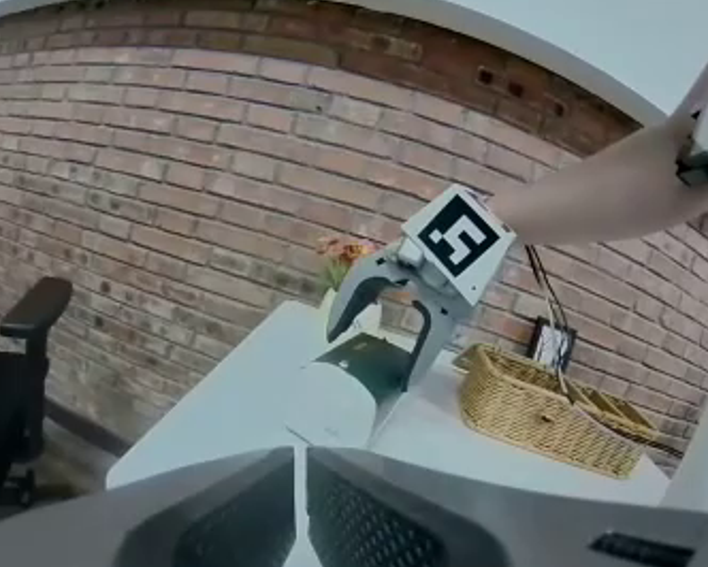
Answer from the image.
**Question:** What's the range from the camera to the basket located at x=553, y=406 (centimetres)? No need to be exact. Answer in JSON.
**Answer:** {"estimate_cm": 40}

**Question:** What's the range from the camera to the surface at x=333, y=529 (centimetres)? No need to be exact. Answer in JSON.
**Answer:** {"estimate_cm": 9}

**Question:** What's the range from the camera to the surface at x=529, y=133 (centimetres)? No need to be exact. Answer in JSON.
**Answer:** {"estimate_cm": 68}

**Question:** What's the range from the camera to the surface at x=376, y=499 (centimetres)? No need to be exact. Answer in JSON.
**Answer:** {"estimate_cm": 7}

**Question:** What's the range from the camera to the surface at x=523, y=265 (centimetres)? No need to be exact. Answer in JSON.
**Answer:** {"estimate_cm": 73}

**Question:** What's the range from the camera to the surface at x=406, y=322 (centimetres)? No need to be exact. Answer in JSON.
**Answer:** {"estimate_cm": 76}

